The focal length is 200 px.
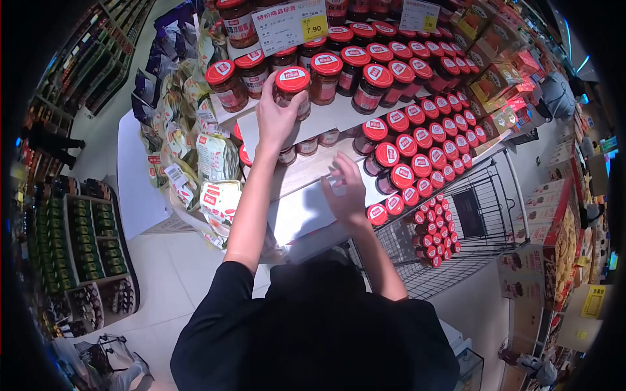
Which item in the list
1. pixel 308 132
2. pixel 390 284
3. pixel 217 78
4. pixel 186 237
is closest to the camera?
pixel 217 78

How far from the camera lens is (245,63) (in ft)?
0.988

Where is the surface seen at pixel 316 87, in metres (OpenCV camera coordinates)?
(-0.002, -0.258, 0.396)

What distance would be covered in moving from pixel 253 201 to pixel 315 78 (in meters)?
0.284

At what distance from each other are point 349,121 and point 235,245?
1.201 ft

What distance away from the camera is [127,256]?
119.9 cm

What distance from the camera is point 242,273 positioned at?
13.09 inches

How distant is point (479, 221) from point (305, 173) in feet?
3.008

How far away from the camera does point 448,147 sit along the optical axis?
1.589 feet

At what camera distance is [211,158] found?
42.7cm

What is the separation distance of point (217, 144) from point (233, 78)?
0.154m

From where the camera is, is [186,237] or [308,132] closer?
[308,132]

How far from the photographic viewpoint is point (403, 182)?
1.539ft

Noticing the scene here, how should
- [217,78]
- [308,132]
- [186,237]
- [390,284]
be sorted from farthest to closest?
[186,237] → [308,132] → [390,284] → [217,78]

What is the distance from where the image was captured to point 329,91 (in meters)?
0.406

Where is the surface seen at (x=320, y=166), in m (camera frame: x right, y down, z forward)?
(0.006, -0.105, 0.572)

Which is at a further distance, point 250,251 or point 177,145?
point 177,145

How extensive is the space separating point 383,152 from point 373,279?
303mm

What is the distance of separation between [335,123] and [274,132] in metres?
0.173

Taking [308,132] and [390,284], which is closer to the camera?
[390,284]

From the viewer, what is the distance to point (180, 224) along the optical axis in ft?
3.281

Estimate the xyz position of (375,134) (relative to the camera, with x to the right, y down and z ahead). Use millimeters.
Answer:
(138, -166, 453)

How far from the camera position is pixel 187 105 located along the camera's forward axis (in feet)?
1.577
